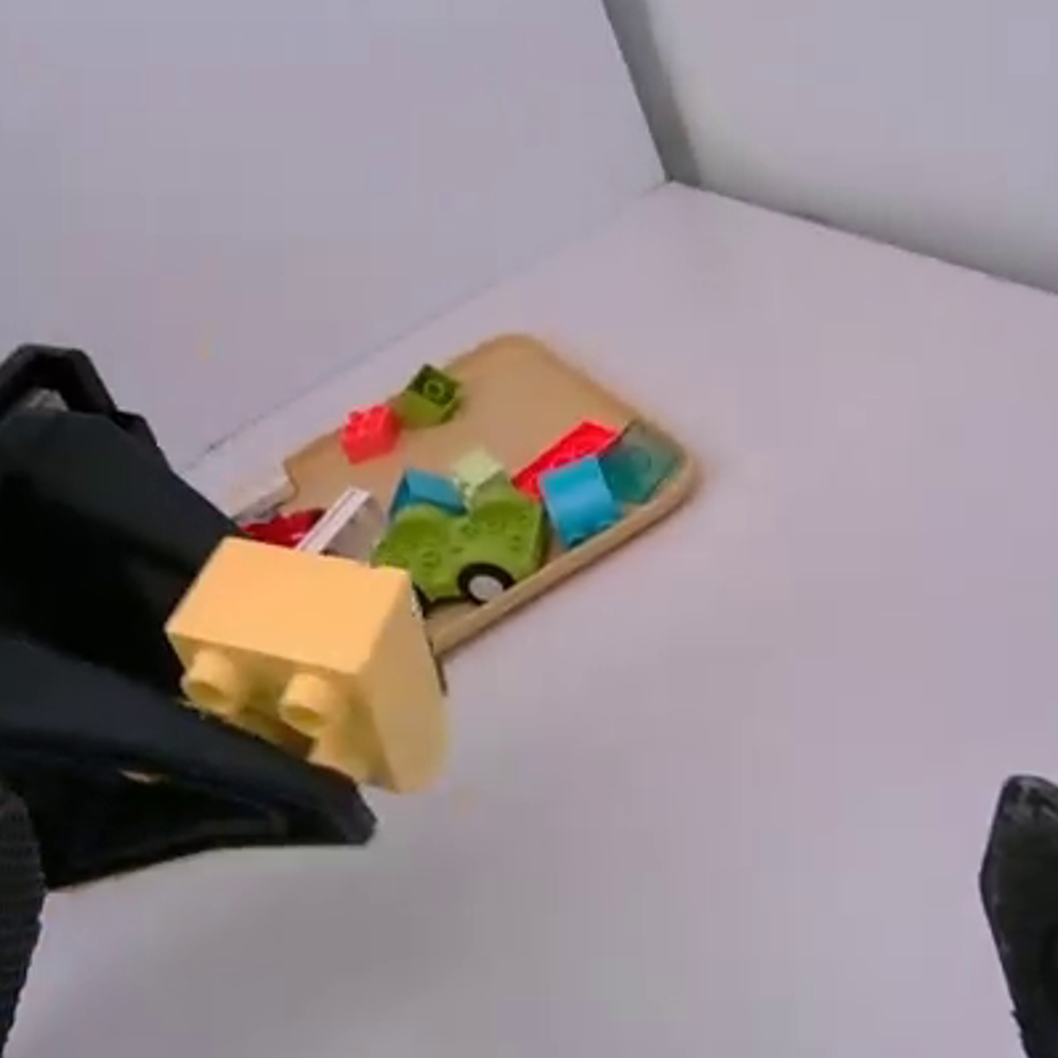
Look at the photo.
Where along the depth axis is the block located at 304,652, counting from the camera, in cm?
14.9 cm.
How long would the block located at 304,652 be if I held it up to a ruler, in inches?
1.8 in.
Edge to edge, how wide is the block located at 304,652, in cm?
3.0 cm.
